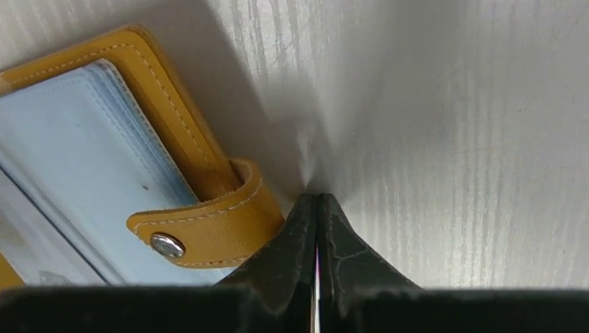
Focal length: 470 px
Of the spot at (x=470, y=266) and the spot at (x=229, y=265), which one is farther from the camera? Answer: Of the two, the spot at (x=229, y=265) and the spot at (x=470, y=266), the farther is the spot at (x=470, y=266).
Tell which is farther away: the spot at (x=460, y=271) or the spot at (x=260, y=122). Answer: Out of the spot at (x=460, y=271) and the spot at (x=260, y=122), the one further from the camera is the spot at (x=460, y=271).
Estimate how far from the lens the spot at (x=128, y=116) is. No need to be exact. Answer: The scene depth at the spot at (x=128, y=116) is 12 centimetres.
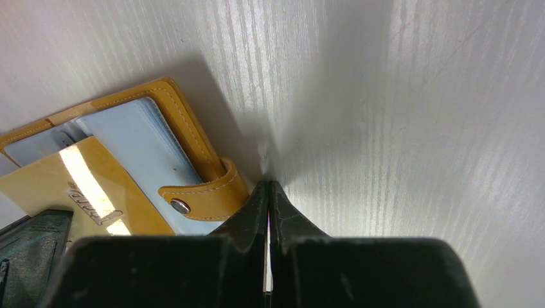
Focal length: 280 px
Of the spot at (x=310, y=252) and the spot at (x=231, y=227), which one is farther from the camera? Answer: Of the two, the spot at (x=231, y=227) and the spot at (x=310, y=252), the farther is the spot at (x=231, y=227).
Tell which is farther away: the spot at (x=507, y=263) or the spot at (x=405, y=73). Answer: Out of the spot at (x=507, y=263) and the spot at (x=405, y=73), the one further from the camera is the spot at (x=507, y=263).
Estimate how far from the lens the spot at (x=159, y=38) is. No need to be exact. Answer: The scene depth at the spot at (x=159, y=38) is 11 centimetres.
